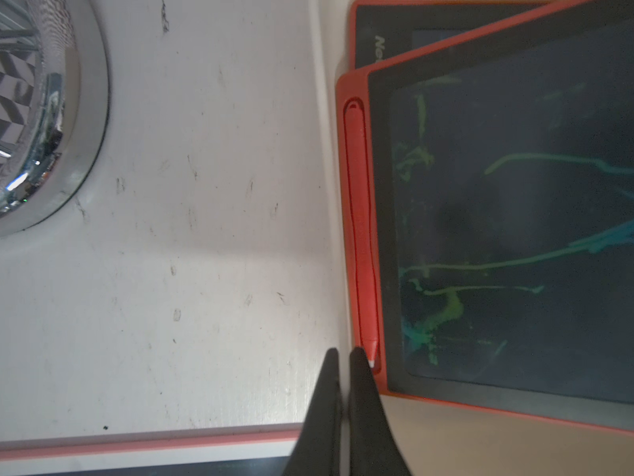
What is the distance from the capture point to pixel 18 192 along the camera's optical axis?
126mm

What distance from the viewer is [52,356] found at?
148 mm

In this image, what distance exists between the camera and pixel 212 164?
0.481 feet

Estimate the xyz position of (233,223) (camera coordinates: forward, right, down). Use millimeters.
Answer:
(146, -46, -7)

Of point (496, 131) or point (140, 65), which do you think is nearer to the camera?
point (496, 131)

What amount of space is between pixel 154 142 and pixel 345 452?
161mm

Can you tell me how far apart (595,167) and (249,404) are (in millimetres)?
172

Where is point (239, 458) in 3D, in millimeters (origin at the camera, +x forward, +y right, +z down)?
(145, -43, 114)

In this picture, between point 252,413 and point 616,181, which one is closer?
point 616,181

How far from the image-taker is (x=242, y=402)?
0.147m

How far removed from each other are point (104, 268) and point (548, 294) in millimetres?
199

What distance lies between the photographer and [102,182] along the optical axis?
146mm

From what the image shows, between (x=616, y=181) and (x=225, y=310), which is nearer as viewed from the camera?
(x=616, y=181)

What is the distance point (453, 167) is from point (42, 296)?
0.213m

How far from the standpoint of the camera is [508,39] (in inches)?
3.11

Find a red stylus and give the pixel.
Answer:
[358, 227]

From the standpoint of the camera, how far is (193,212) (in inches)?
5.74

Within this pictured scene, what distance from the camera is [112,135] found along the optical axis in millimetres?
146
